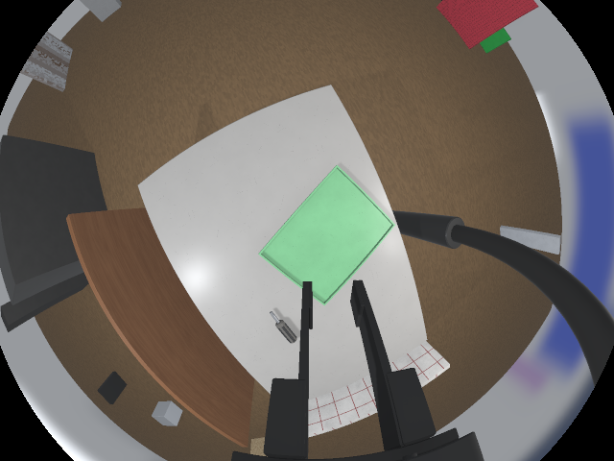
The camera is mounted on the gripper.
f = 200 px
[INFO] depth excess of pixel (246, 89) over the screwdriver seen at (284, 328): 0.51 m
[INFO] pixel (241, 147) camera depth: 0.39 m
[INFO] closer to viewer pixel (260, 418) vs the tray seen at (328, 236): the tray seen at (328, 236)
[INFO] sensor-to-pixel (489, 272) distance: 1.34 m
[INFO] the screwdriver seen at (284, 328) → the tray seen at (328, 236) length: 0.23 m
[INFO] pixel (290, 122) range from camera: 0.39 m
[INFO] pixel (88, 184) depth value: 0.76 m
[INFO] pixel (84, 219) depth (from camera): 0.28 m
